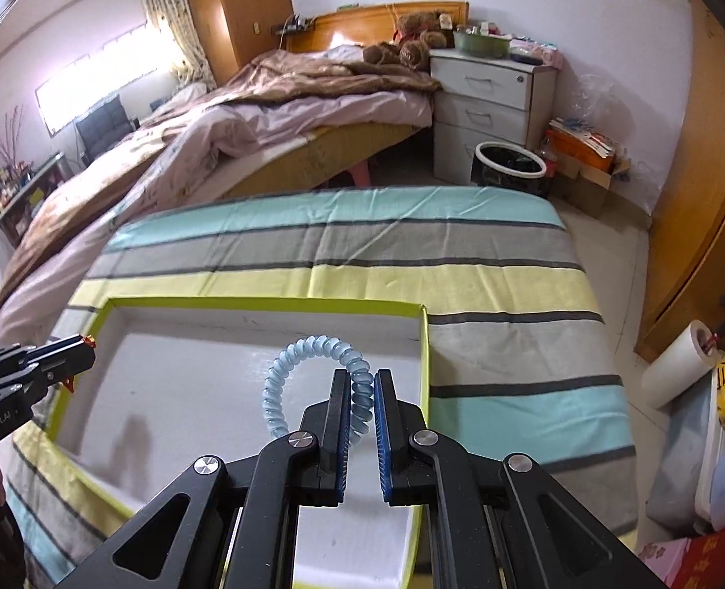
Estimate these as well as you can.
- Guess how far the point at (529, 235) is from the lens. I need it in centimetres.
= 23.6
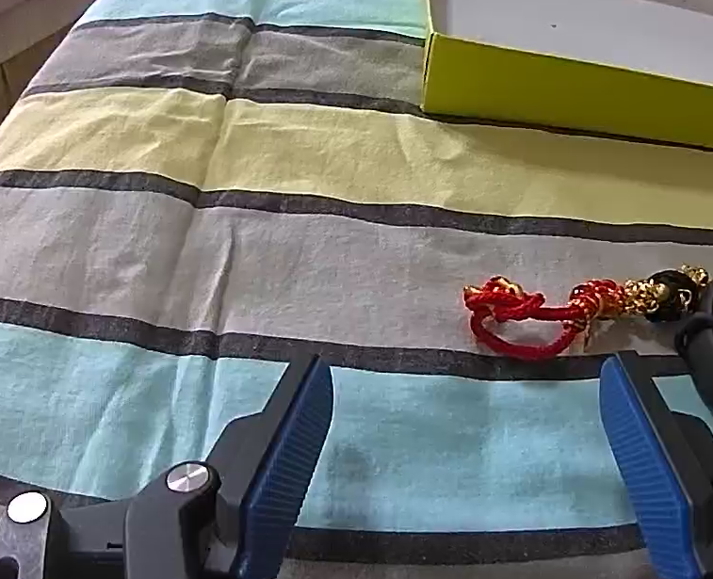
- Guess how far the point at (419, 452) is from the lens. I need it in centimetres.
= 13.9
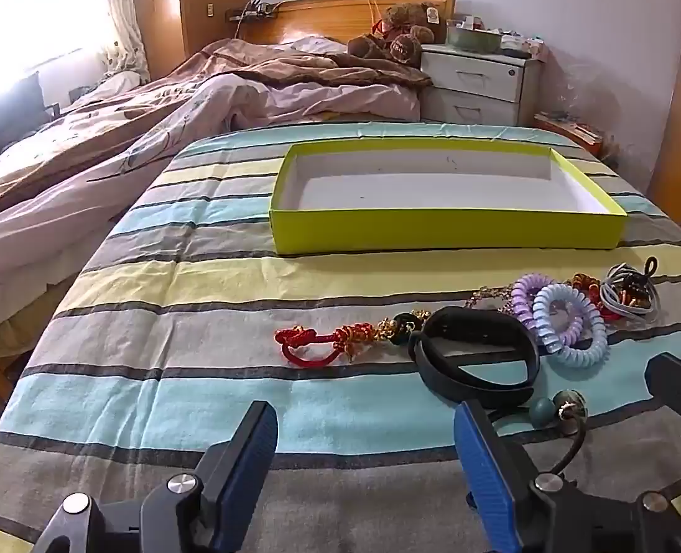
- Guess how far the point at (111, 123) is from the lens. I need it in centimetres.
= 105.7
